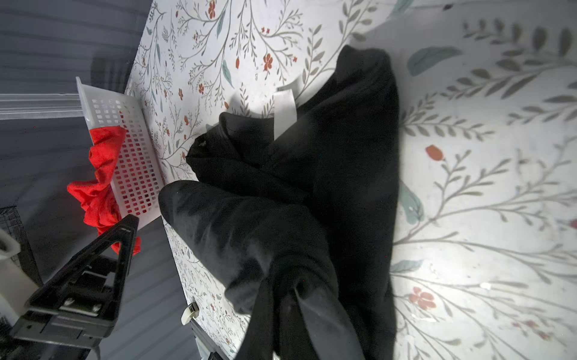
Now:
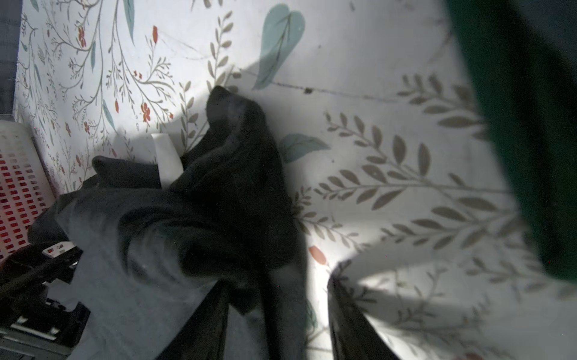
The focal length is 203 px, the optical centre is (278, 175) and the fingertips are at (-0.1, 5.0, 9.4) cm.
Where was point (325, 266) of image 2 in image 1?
[441, 161]
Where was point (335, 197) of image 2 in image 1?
[462, 96]
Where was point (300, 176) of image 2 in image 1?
[427, 85]
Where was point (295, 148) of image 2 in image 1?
[425, 61]
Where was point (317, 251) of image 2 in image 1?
[434, 149]
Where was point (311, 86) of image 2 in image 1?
[451, 2]
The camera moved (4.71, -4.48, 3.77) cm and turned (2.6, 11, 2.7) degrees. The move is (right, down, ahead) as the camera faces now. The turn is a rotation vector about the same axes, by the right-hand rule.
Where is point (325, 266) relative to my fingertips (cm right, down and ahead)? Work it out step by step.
Match in image 1: (441, 161)
Lens distortion: small
Without the rotation = (441, 161) rotated by (-2.6, -11, -2.7) degrees = (384, 165)
Shift in y = 165 − 266 = -101 px
Pixels from centre = 165 − 175 = -10 px
Depth = (focal length × move down − pixels from centre × move ahead) / shift = (203 × (-4.48) − (-10) × 3.77) / (-101) = (-909.44 − (-37.7)) / (-101) = -871.74 / (-101) = 8.6 cm
Right of the camera ≈ 2.0 cm
Down from the camera ≈ 3.6 cm
Offset = (right, down, depth) − fingertips = (2.0, 3.6, 8.6) − (-0.1, 5.0, 9.4) = (2.1, -1.4, -0.8) cm
Would closing now pinch that exact spot? maybe
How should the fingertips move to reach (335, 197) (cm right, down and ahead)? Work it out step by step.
Match in image 1: (462, 96)
Lens distortion: small
Without the rotation = (462, 96) rotated by (-2.6, -11, -2.7) degrees = (396, 110)
Shift in y = 110 − 197 = -87 px
Pixels from centre = 110 − 175 = -65 px
Depth = (focal length × move down − pixels from centre × move ahead) / shift = (203 × (-4.48) − (-65) × 3.77) / (-87) = (-909.44 − (-245.05)) / (-87) = -664.39 / (-87) = 7.6 cm
Right of the camera = (x − centre x) × depth / focal length = (335 − 278) × 7.6 / 203 = 2.1 cm
Down from the camera = (y − centre y) × depth / focal length = (197 − 175) × 7.6 / 203 = 0.8 cm
Offset = (right, down, depth) − fingertips = (2.1, 0.8, 7.6) − (-0.1, 5.0, 9.4) = (2.2, -4.2, -1.8) cm
Would closing now pinch that exact spot? no
